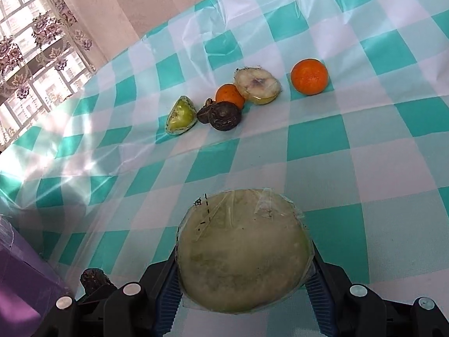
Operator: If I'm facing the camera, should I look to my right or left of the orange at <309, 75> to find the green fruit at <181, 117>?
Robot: right
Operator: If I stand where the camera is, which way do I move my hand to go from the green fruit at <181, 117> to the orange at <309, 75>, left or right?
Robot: right
